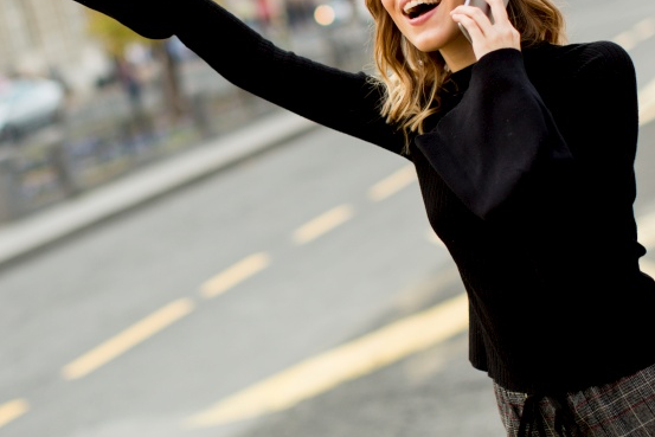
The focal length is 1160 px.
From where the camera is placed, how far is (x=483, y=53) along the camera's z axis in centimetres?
195

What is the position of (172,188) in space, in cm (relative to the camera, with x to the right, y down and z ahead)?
(-230, -44, 1706)

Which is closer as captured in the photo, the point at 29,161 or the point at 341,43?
the point at 29,161

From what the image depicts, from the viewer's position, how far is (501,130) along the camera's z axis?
1.89 m

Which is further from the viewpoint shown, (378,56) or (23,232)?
(23,232)

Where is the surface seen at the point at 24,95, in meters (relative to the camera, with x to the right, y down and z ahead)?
(-8.24, -3.34, 30.91)

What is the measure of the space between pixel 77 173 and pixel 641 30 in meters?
10.2

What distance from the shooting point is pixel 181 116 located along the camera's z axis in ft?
79.8

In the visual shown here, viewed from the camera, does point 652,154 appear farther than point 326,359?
Yes

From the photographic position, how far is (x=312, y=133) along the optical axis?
2040 centimetres

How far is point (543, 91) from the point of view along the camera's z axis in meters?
2.06

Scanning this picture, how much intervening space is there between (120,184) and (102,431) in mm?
13198

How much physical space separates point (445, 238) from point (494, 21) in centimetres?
44

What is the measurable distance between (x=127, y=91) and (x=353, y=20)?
14.5 metres

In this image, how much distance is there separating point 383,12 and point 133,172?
18.1 m

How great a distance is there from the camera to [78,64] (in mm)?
41091

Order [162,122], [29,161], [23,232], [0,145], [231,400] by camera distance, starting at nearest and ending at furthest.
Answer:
[231,400] < [23,232] < [29,161] < [162,122] < [0,145]

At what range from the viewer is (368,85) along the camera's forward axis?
2464 mm

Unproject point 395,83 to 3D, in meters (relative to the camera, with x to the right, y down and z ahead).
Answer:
(0.14, -0.27, 2.34)

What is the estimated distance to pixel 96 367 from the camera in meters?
7.96

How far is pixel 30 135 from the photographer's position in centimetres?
3036

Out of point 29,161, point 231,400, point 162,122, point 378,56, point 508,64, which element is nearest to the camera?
point 508,64

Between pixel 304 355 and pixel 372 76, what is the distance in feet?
15.3
